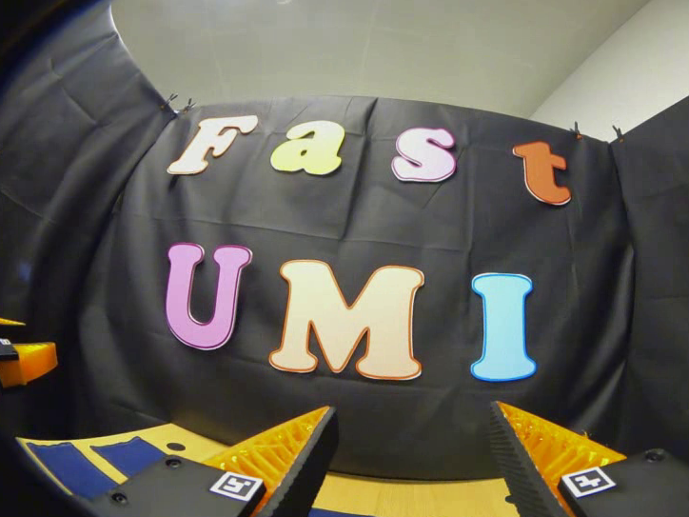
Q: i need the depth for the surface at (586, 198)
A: Depth: 698 mm.
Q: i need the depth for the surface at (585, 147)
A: Depth: 769 mm.
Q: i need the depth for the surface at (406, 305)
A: Depth: 662 mm.
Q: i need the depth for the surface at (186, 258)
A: Depth: 751 mm.
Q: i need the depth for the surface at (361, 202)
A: Depth: 781 mm.
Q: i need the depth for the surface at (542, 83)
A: Depth: 1481 mm.
